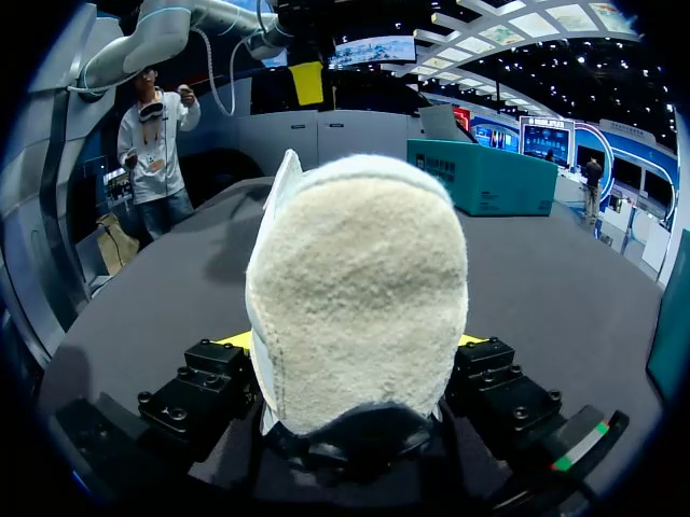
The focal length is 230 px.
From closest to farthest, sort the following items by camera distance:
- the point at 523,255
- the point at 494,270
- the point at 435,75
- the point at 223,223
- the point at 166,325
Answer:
the point at 166,325 < the point at 494,270 < the point at 523,255 < the point at 223,223 < the point at 435,75

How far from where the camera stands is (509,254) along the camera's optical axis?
0.257 meters

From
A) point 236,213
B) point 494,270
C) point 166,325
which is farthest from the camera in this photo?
point 236,213

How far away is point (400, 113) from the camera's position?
91.75 inches

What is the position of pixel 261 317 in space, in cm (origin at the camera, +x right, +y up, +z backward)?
(-2.2, -1.7, -5.2)

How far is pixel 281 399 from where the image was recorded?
0.054 meters

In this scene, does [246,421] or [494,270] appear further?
[494,270]

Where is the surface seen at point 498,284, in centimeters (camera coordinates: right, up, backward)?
(15.5, -3.8, -20.0)

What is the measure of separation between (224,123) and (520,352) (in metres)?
2.848

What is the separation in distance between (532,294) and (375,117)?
259.1 centimetres

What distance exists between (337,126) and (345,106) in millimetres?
306

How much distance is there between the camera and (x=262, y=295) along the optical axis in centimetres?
5.2

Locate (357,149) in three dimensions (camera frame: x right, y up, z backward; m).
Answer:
(0.083, 1.106, -2.381)

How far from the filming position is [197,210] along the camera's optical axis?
0.478 meters

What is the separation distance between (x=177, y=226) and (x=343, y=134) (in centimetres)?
227.9

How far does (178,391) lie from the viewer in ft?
0.150

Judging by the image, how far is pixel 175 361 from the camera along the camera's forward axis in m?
0.117

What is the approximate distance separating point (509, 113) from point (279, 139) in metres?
5.648

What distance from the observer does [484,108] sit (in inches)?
154.88

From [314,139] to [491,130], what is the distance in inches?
173.85

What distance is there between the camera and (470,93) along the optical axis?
4.000 meters

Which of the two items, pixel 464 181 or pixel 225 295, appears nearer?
pixel 225 295

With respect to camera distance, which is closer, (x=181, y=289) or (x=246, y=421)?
(x=246, y=421)
